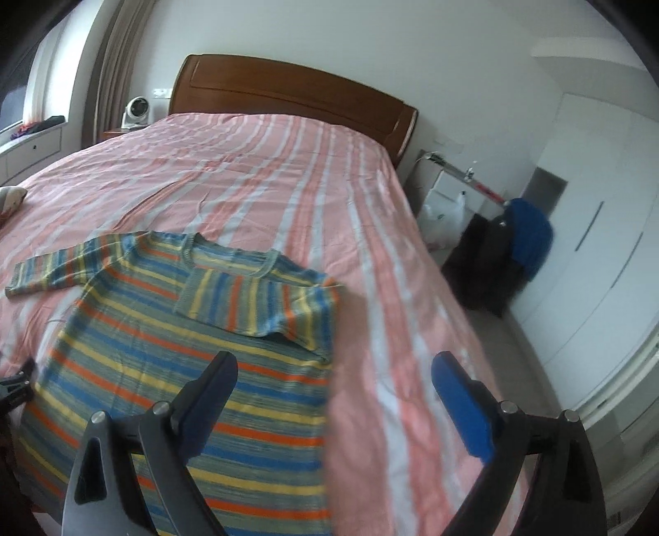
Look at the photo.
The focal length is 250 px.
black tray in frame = no
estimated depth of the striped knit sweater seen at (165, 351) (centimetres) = 25.3
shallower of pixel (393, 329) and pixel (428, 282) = pixel (393, 329)
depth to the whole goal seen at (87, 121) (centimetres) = not found
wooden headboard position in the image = (288, 99)
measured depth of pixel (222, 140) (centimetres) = 108.3
